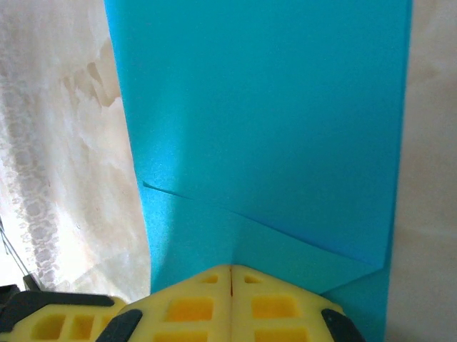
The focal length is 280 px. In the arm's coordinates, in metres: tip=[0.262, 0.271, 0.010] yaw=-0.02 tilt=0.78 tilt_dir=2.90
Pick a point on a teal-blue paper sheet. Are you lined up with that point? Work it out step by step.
Teal-blue paper sheet: pixel (264, 105)
Spot straight below the gripper: (233, 277)
Error right in the image ≈ 0.011 m
Error up in the image ≈ 0.057 m
Image right, in the arm's axes = (cos(yaw), sin(yaw)) = (cos(-0.02), sin(-0.02)) = (1.000, -0.020)
Image up, in the arm's axes = (-sin(yaw), cos(yaw)) = (0.020, 1.000)
Move = error right × image right + error up × image up = 0.011 × (1.000, -0.020) + 0.057 × (0.020, 1.000) = (0.012, 0.057) m
New position = tip + move = (0.262, 0.271) + (0.012, 0.057) = (0.274, 0.328) m
Distance to move = √(0.012² + 0.057²) = 0.058 m
Lined up (within 0.02 m)? 0.058 ≥ 0.02, so no
